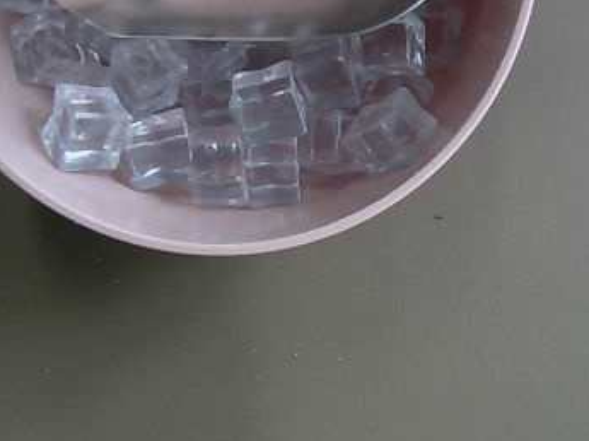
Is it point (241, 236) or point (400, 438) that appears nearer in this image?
point (241, 236)

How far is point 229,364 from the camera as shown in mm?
345

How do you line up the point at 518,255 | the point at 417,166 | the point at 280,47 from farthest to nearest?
the point at 518,255
the point at 280,47
the point at 417,166

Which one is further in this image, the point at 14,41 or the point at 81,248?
the point at 81,248

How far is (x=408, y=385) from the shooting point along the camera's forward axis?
1.112 ft

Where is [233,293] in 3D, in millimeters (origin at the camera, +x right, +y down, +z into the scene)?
(-27, 32, 345)

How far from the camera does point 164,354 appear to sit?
347 millimetres

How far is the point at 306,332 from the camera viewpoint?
0.343 metres

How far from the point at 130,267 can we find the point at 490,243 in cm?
15.7

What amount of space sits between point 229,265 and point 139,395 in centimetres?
6.9

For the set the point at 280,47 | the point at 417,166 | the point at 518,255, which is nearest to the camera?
the point at 417,166

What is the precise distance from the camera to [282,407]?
0.343 meters

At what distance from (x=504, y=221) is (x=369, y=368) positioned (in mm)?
87

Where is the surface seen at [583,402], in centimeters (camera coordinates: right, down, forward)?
(12.5, 7.9, 33.3)

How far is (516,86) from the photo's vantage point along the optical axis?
0.336 meters

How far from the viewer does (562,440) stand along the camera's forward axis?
0.334m

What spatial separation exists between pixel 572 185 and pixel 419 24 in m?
0.110

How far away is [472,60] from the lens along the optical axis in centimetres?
26.8

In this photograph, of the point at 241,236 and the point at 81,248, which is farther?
the point at 81,248

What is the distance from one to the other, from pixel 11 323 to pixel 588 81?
271 mm

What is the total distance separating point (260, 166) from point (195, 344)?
98 millimetres

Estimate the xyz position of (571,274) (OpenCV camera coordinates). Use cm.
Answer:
(12.0, 2.3, 33.4)

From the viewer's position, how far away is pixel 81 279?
0.350 metres
